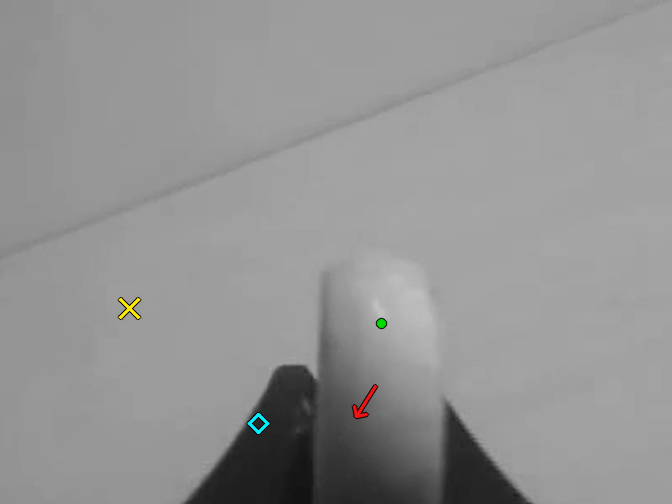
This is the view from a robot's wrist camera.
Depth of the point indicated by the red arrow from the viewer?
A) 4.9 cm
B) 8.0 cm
B)
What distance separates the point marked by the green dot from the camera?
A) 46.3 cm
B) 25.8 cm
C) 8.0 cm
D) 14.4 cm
C)
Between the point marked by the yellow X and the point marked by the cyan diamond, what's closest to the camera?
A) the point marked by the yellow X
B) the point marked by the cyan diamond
B)
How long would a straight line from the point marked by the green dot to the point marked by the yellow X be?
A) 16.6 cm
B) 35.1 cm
B)
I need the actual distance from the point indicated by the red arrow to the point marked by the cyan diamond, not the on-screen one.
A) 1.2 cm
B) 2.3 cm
B)
